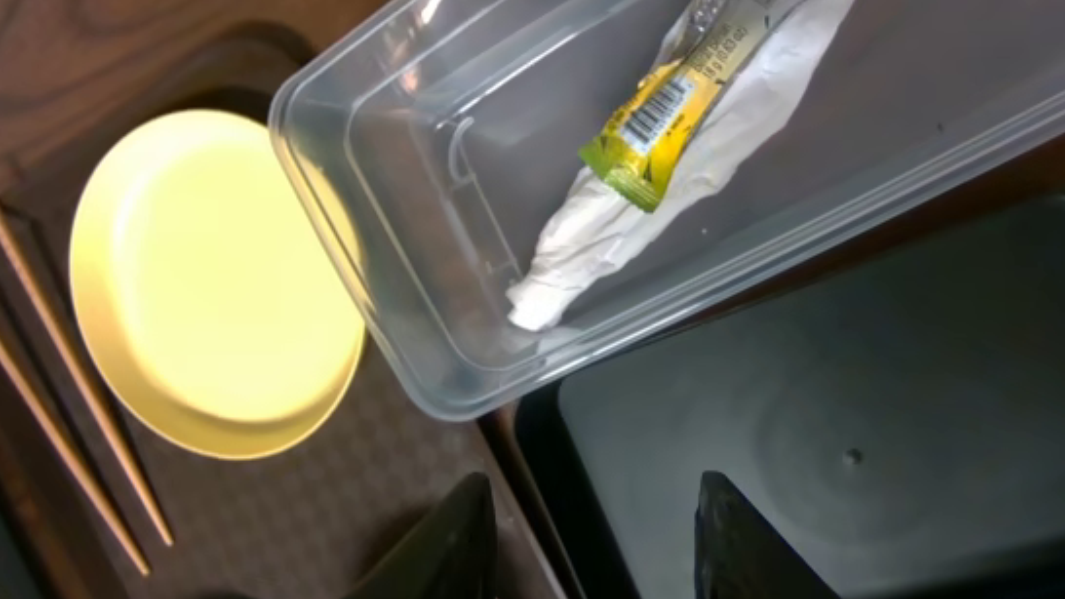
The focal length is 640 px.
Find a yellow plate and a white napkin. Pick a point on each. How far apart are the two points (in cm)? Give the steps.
Yellow plate: at (217, 317), depth ≈ 35.4 cm
White napkin: at (599, 231), depth ≈ 28.1 cm
Difference across the image ≈ 21.7 cm
Depth difference = 35.4 - 28.1 = 7.3 cm
Distance = √(difference across the image² + depth difference²) = √(21.7² + 7.3²) = 22.9 cm
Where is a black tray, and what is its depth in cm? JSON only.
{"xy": [950, 406], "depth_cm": 28.0}
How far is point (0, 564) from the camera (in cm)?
40.4
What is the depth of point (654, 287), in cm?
29.4
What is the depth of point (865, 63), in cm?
26.7
